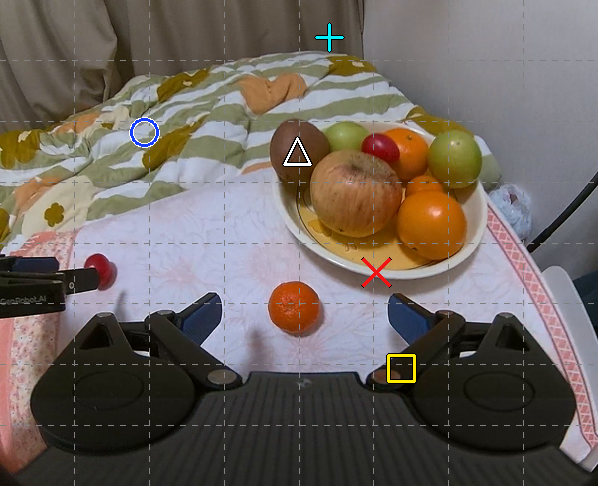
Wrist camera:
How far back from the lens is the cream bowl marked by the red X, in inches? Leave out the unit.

7.2

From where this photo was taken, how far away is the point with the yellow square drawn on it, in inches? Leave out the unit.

2.4

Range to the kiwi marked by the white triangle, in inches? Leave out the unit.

8.9

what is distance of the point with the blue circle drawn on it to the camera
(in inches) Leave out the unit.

28.7

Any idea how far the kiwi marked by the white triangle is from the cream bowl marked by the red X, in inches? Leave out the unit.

4.5

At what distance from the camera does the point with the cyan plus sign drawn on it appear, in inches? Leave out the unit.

45.9

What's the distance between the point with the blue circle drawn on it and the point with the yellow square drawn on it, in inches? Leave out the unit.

35.8

